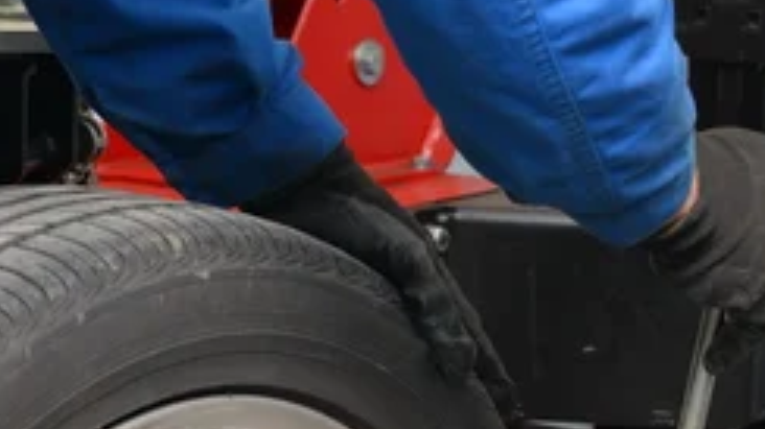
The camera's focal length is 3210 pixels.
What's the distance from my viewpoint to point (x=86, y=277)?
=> 1.70 metres
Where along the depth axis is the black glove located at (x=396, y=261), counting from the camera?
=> 1.91 metres
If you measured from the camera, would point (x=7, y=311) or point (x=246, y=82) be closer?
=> Point (x=7, y=311)
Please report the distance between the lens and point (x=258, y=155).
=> 1.97 metres
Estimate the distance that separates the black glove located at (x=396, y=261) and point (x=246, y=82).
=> 0.15 metres
